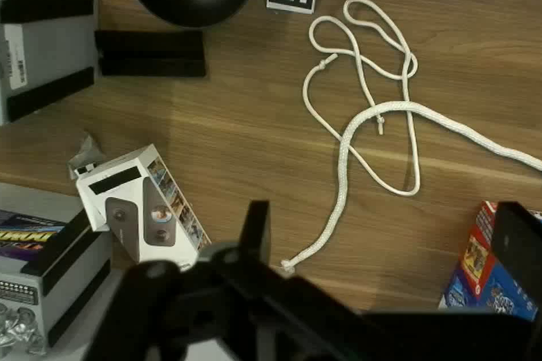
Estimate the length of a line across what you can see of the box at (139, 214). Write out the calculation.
True size ≈ 12.5 cm
Edge pixels: (112, 230), (181, 192)
Size in the image = √((181 − 112)² + (230 − 192)²) = 79 px
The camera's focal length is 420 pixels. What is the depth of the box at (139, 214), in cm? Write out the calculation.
Distance = focal length × true size / size in the image = 420 × 12.5 / 79 = 66.5 cm
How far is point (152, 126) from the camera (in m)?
0.677
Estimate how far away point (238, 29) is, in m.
0.602
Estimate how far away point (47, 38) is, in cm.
50.8
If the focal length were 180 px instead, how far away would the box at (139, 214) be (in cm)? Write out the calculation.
Distance = focal length × true size / size in the image = 180 × 12.5 / 79 = 28.5 cm
